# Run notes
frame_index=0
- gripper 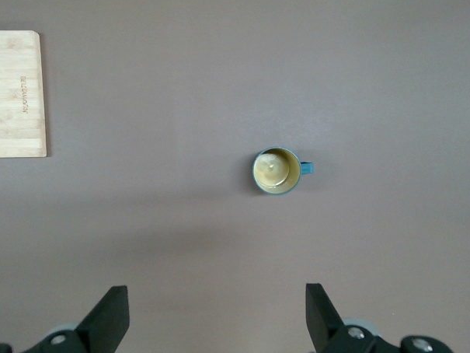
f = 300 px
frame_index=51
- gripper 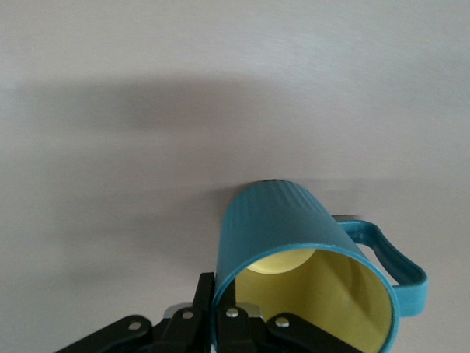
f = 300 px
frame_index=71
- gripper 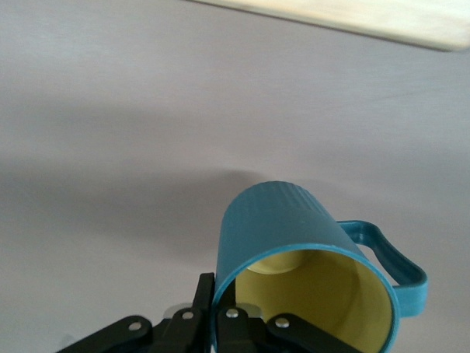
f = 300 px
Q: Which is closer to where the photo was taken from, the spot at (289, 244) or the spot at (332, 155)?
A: the spot at (289, 244)
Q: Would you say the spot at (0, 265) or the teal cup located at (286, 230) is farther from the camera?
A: the spot at (0, 265)
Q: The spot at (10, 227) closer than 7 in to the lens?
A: no
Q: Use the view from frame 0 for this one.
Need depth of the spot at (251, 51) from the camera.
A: 22.8 in
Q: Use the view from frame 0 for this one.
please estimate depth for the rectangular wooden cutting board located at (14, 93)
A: 23.0 in
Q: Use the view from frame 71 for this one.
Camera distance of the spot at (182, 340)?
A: 3.8 in
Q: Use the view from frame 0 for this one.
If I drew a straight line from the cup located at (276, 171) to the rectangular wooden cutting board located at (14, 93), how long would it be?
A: 21.0 in
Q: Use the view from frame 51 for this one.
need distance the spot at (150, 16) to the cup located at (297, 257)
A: 7.3 in
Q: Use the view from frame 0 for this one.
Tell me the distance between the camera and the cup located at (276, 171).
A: 23.4 in
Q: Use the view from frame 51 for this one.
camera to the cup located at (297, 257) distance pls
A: 8.7 in
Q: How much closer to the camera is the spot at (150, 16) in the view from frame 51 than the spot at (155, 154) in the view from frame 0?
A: 16.8 in
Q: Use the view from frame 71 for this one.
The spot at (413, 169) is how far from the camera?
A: 10.4 in
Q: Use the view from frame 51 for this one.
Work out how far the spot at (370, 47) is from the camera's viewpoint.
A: 7.0 in
